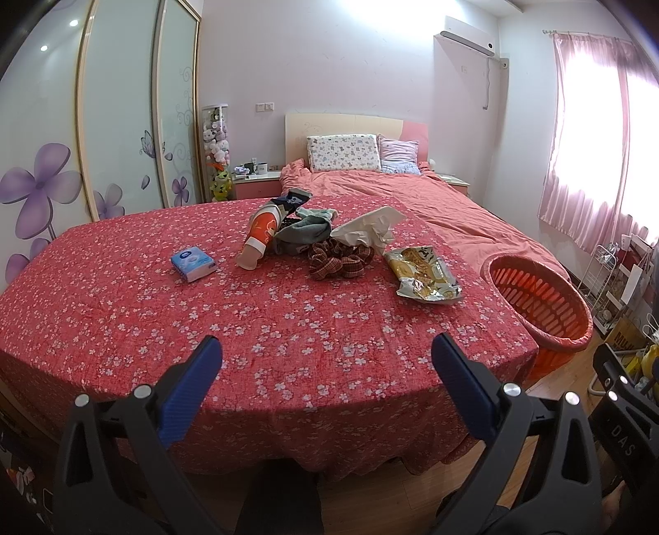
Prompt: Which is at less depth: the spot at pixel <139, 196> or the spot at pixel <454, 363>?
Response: The spot at pixel <454, 363>

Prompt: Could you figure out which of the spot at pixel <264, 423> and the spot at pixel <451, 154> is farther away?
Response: The spot at pixel <451, 154>

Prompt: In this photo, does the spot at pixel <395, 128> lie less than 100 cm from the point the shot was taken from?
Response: No

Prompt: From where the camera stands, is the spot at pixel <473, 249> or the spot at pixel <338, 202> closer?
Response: The spot at pixel <338, 202>

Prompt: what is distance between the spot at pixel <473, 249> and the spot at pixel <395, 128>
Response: 178 cm

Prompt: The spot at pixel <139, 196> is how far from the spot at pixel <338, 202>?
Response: 129 cm

